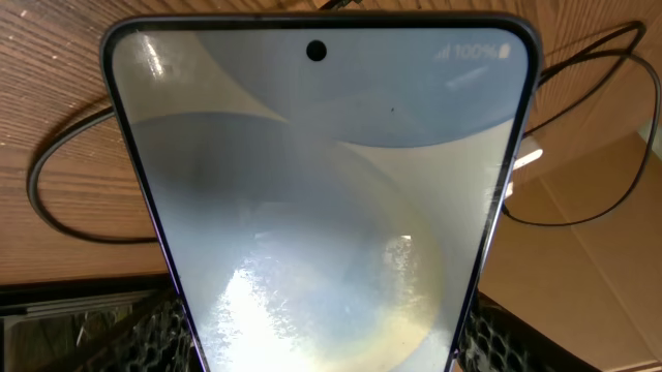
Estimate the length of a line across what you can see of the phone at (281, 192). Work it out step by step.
Real span ≈ 7.3 cm
Opposite edges: (144, 192), (504, 192)
Span in the image = 504 - 144 = 360 px
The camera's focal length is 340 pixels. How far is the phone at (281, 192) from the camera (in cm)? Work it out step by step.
Depth = focal length × real span / span in the image = 340 × 7.3 / 360 = 6.9 cm
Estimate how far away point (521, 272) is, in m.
0.791
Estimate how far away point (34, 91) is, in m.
0.144
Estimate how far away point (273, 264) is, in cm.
7.8
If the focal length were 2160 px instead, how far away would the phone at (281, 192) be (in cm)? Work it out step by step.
Depth = focal length × real span / span in the image = 2160 × 7.3 / 360 = 43.8 cm
